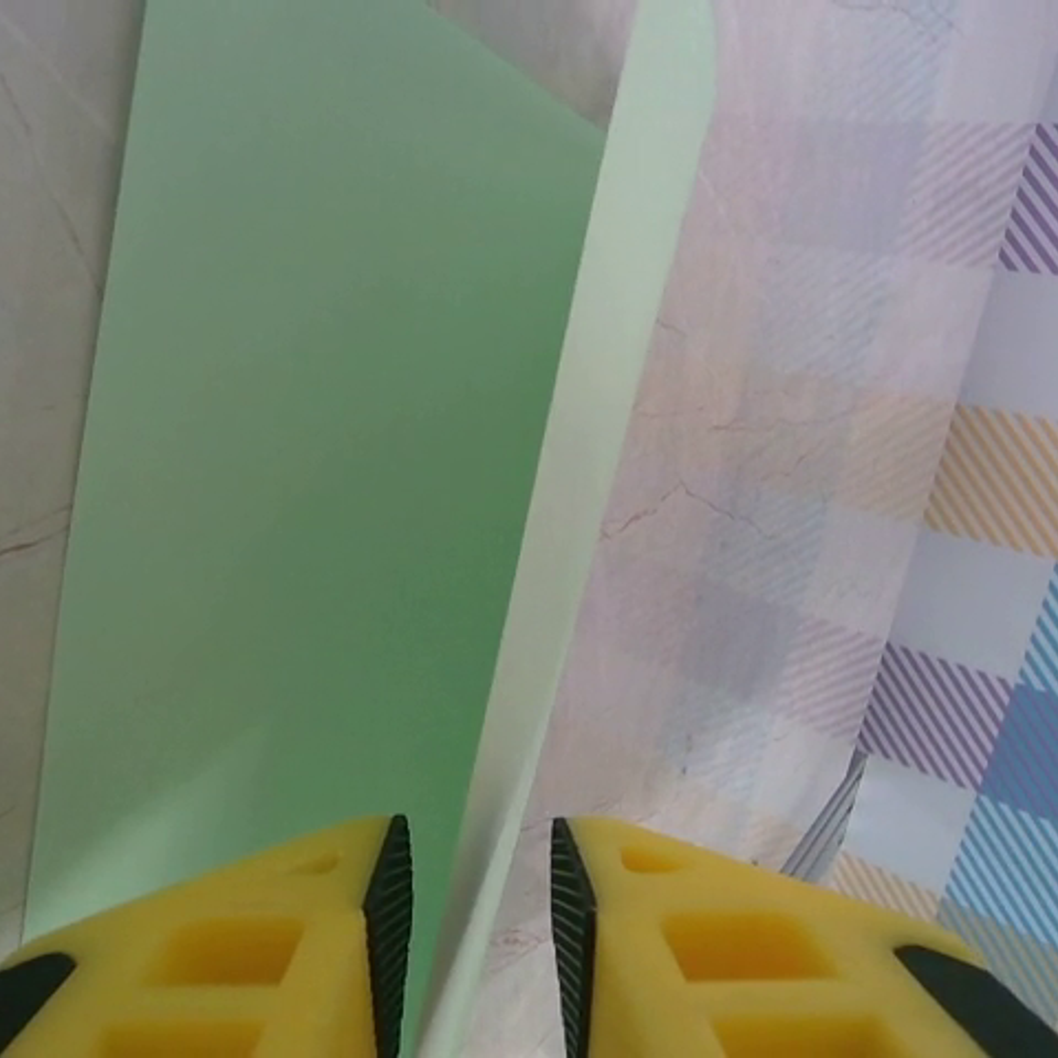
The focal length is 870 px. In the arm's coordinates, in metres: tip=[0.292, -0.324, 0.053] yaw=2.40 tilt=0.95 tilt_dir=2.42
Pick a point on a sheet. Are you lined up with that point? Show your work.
Sheet: pixel (333, 441)
Where the gripper would land if lowered vertically: (259, 742)
Error right in the picture ~ 0.016 m
Error up in the picture ~ 0.036 m
Picture right, in the arm's axes = (cos(yaw), sin(yaw)) = (cos(2.40), sin(2.40)) = (-0.737, 0.675)
Picture up, in the arm's axes = (-sin(yaw), cos(yaw)) = (-0.675, -0.737)
Move = error right * picture right + error up * picture up = 0.016 * (-0.737, 0.675) + 0.036 * (-0.675, -0.737) = (-0.036, -0.016) m
Target = tip + move = (0.292, -0.324) + (-0.036, -0.016) = (0.256, -0.340) m
Length of the move = sqrt((-0.036)**2 + (-0.016)**2) = 0.039 m
Lined up (within 0.02 m)? 0.039 >= 0.02, so no
